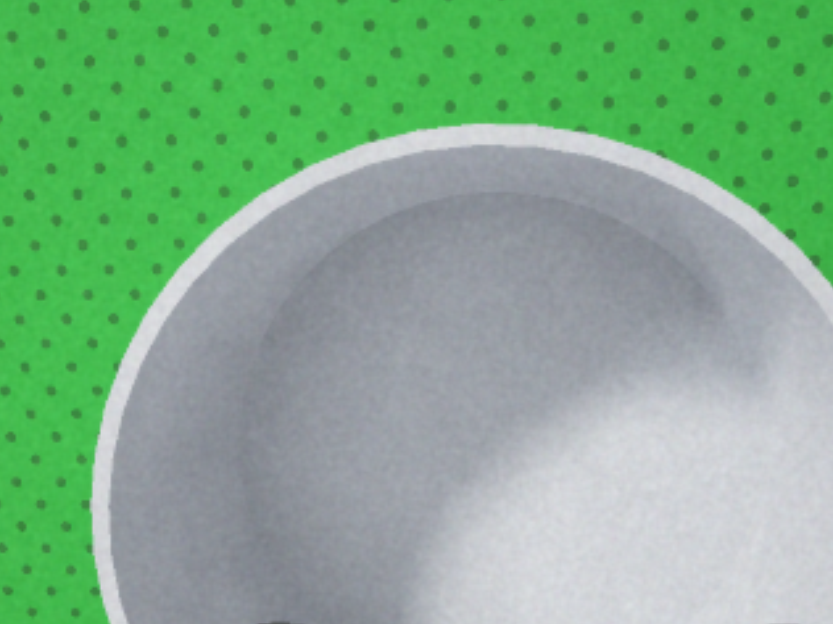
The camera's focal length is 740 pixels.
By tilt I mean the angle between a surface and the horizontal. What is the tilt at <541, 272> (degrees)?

about 0 degrees

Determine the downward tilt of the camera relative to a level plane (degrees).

about 82 degrees

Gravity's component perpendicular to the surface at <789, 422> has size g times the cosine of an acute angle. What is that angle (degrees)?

about 87 degrees

